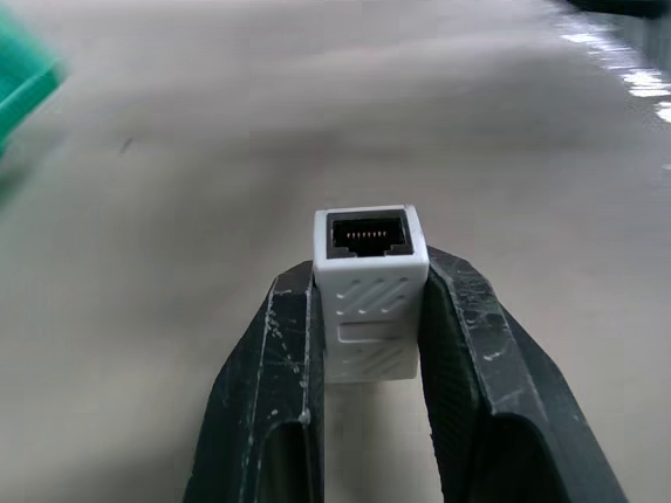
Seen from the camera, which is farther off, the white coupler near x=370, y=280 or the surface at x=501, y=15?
surface at x=501, y=15

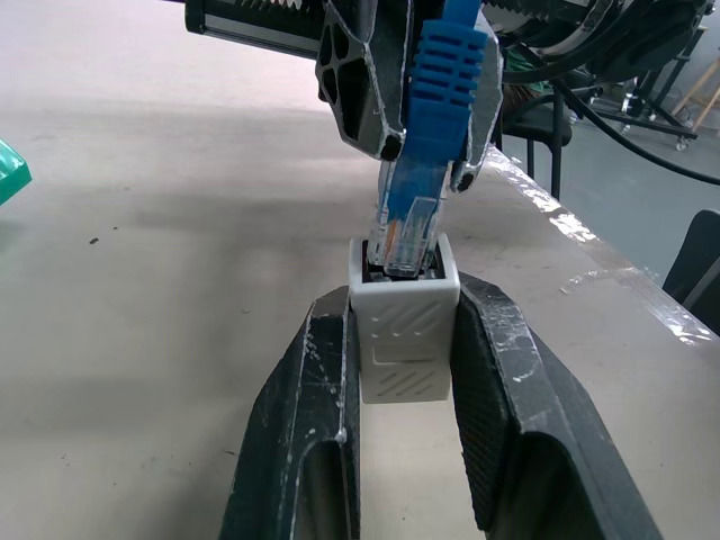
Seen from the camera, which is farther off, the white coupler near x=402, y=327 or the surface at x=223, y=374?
surface at x=223, y=374

